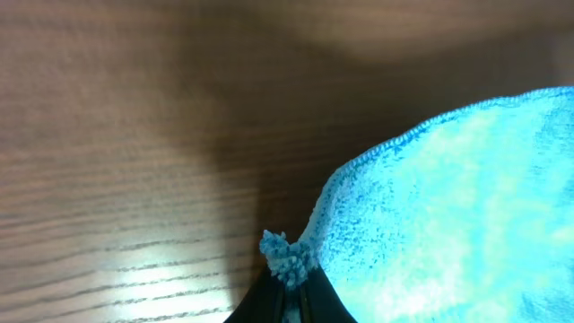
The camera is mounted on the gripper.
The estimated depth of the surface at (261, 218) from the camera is 7.1 inches.
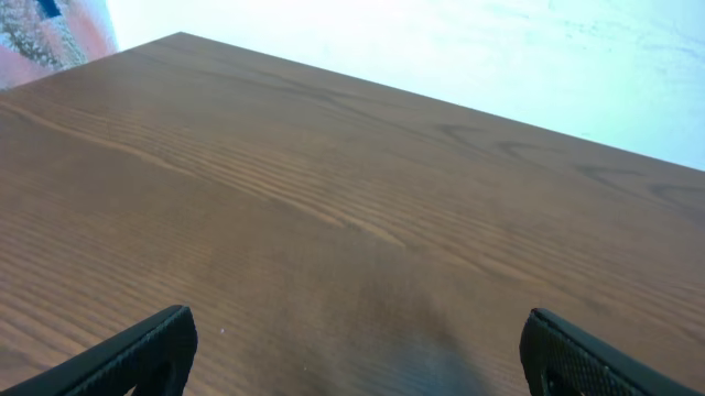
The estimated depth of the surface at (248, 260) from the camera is 11.5 inches.
